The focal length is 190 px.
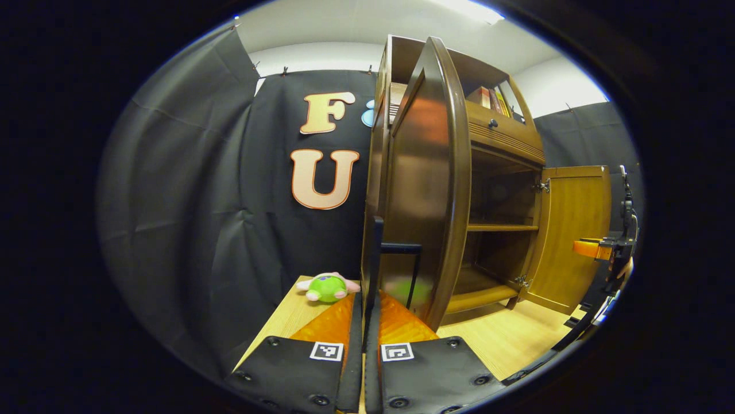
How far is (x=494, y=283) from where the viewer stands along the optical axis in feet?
1.755

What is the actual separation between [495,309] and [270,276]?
1.048 m

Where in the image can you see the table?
(505, 339)

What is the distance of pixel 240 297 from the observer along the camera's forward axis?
638mm

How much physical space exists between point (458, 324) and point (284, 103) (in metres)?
1.335

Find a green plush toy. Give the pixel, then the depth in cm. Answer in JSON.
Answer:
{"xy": [327, 287], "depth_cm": 55.3}

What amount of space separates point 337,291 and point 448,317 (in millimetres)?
383

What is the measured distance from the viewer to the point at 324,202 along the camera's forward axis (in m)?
0.791

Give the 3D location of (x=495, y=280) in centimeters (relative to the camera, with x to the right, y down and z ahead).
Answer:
(52.4, 32.5, 55.9)

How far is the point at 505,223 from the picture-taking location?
0.517 meters

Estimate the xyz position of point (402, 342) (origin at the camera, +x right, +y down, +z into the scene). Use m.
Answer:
(0.017, 0.070, 0.063)

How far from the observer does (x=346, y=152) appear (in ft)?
2.525

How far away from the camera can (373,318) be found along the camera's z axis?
0.288 ft

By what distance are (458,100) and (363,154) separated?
73.5cm

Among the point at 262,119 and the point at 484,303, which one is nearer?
the point at 484,303

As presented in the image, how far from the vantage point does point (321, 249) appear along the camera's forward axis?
0.843 m

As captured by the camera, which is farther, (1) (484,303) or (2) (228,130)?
(2) (228,130)

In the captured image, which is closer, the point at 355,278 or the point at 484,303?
the point at 484,303

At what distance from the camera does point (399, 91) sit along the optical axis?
1.102 feet
